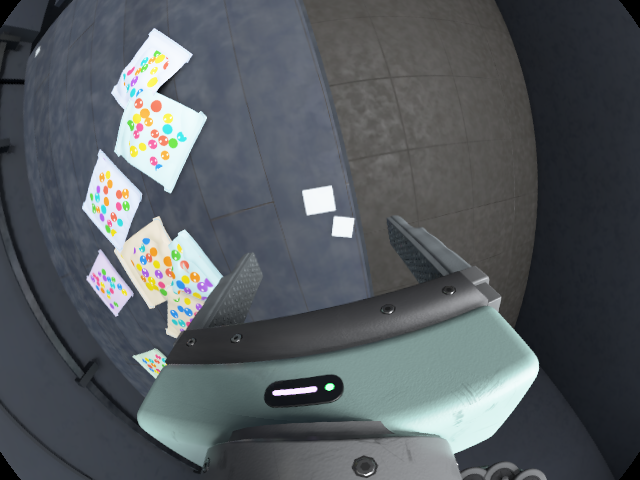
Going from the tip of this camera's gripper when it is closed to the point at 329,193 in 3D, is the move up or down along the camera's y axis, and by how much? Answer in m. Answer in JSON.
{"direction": "up", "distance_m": 0.081}

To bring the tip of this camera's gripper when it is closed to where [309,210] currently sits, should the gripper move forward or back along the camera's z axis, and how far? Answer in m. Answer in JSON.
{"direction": "forward", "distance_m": 0.185}

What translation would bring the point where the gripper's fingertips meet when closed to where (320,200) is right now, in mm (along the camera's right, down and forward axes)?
(-1, -70, 180)

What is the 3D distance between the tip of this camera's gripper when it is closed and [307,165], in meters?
0.20

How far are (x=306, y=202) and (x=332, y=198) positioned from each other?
0.04 m

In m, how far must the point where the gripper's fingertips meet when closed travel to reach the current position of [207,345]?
0.13

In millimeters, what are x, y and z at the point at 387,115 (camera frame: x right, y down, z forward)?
(342, -631, 1021)

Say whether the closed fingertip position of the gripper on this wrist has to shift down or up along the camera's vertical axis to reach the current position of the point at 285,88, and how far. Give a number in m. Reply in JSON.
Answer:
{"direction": "up", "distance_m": 0.242}

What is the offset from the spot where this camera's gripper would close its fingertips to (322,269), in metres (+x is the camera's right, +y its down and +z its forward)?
(0.003, 0.046, 0.226)

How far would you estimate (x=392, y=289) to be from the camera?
1370 mm

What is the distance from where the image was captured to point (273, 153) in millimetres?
340

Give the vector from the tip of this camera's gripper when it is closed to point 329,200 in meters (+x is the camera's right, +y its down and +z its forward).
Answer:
(0.014, -0.070, 0.180)

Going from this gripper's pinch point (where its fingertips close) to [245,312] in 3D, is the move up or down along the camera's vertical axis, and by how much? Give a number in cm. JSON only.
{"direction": "down", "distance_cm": 4.1}

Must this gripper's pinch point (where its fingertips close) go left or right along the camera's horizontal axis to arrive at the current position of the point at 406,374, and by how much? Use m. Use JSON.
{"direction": "right", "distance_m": 0.017}

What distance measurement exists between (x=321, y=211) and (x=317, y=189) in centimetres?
3.6

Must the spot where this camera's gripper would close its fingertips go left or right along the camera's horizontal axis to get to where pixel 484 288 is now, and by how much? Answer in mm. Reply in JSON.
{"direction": "right", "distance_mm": 62}

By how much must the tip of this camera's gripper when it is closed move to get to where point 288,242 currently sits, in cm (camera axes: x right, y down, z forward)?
(-5.5, -0.3, 20.7)

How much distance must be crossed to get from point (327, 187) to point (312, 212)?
0.05 meters

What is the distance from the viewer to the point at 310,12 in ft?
2.62

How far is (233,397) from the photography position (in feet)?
0.15
